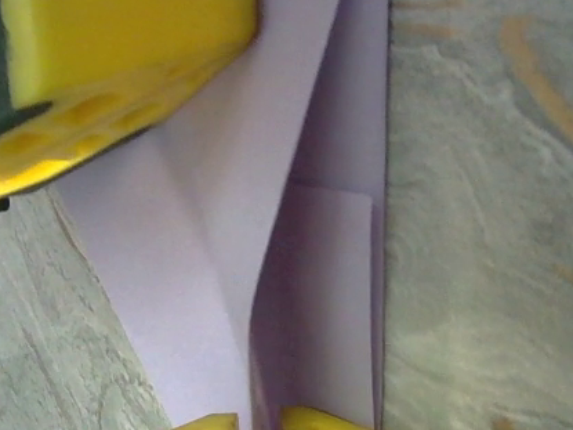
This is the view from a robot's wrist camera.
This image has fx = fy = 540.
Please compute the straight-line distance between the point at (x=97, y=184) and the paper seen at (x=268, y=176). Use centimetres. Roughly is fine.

~6 cm

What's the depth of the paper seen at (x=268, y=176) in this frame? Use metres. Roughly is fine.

~0.09 m

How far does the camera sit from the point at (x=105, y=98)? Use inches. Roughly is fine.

~3 in

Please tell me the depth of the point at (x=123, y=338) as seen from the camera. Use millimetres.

~138 mm

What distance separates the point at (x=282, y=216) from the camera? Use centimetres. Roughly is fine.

~9 cm

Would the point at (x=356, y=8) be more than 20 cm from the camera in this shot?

nope

